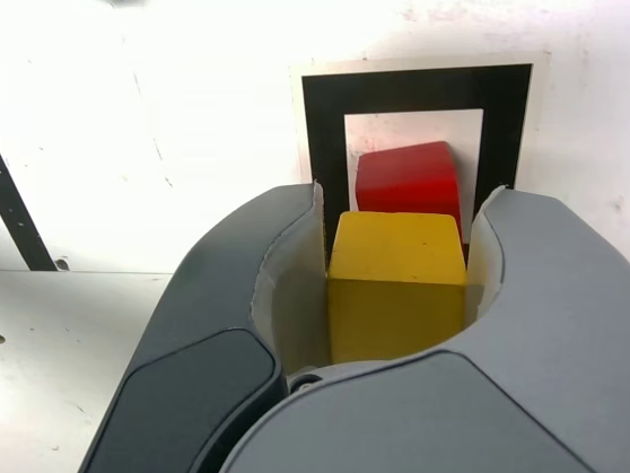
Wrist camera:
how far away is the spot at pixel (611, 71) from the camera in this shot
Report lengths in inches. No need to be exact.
About 7in.
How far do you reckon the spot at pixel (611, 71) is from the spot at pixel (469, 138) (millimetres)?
My estimate is 61mm.
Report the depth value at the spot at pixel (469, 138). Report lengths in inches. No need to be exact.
8in or so.
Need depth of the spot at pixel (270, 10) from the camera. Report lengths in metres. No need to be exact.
I'd say 0.18m.
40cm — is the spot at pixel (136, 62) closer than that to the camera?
Yes.
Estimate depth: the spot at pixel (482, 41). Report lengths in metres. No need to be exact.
Its depth is about 0.18m.
